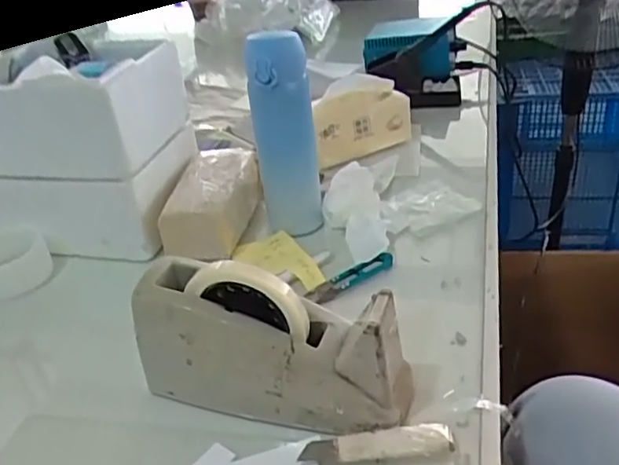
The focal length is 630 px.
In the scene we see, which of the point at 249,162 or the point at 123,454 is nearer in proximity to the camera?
the point at 123,454

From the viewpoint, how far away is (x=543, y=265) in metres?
1.033

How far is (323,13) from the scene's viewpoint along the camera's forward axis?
52.54 inches

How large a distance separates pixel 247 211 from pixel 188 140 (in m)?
0.119

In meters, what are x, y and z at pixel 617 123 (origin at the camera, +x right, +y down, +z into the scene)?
(0.810, -0.286, 1.651)

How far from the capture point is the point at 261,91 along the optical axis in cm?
63.3

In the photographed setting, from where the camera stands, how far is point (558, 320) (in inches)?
44.46

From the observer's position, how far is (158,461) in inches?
19.15

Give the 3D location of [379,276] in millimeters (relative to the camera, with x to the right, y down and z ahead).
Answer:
(71, 45, 637)

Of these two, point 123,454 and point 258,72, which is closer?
point 123,454

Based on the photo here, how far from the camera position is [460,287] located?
62.0 centimetres

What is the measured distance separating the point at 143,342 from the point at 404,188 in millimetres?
388

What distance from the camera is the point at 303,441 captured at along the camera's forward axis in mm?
472

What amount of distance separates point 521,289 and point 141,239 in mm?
665

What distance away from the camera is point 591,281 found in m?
1.064

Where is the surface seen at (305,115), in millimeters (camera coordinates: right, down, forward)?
(-4, -121, 650)

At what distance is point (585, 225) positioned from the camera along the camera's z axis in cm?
181.1

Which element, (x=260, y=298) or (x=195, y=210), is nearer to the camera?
(x=260, y=298)

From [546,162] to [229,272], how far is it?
144.5 cm

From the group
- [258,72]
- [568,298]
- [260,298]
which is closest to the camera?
[260,298]

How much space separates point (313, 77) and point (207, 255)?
0.353 meters

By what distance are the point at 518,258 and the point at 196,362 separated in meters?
0.695

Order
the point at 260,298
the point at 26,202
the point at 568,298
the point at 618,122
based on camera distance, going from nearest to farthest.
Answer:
1. the point at 260,298
2. the point at 26,202
3. the point at 568,298
4. the point at 618,122
